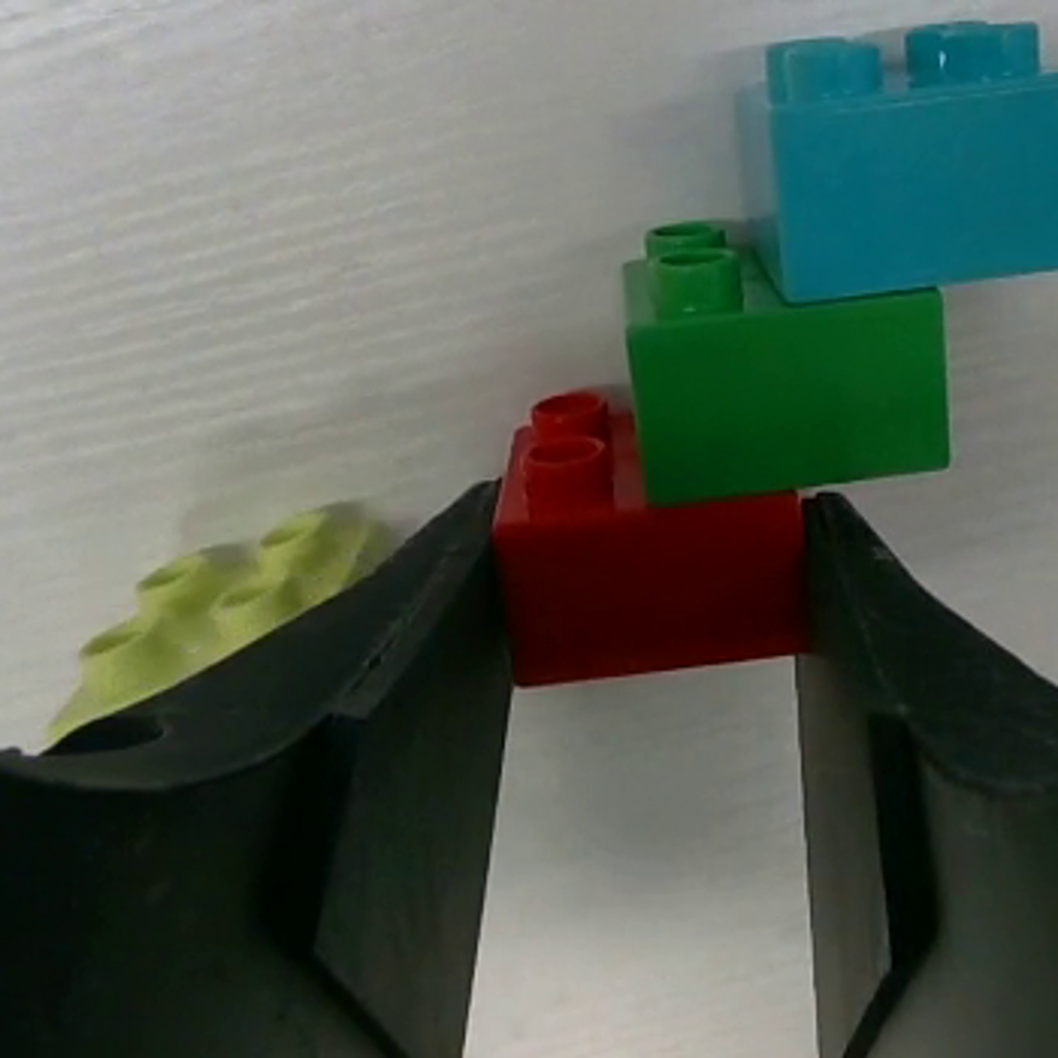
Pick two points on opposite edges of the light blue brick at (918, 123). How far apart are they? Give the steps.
True span ~ 2.6 cm
Edge pixels: (908, 34), (938, 286)
Span in the image = sqrt((938 - 908)**2 + (286 - 34)**2) = 254 px
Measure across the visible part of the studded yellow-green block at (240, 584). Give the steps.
True span ~ 3.6 cm
Edge pixels: (82, 672), (363, 518)
Span in the image = sqrt((363 - 82)**2 + (672 - 518)**2) = 320 px
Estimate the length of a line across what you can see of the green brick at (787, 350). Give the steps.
True span ~ 3.1 cm
Edge pixels: (629, 369), (942, 333)
Span in the image = sqrt((942 - 629)**2 + (369 - 333)**2) = 315 px
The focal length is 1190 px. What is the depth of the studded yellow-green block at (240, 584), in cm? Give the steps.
Distance from the camera = focal length * true span / span in the image = 1190 * 3.6 / 320 = 13.4 cm
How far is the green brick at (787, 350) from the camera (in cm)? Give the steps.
Distance from the camera = focal length * true span / span in the image = 1190 * 3.1 / 315 = 11.7 cm
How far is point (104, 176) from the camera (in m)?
0.137
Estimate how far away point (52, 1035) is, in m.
0.049
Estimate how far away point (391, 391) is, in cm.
14.7
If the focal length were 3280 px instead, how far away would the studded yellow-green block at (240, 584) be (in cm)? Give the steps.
Distance from the camera = focal length * true span / span in the image = 3280 * 3.6 / 320 = 36.9 cm
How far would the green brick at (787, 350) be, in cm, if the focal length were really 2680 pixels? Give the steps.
Distance from the camera = focal length * true span / span in the image = 2680 * 3.1 / 315 = 26.4 cm
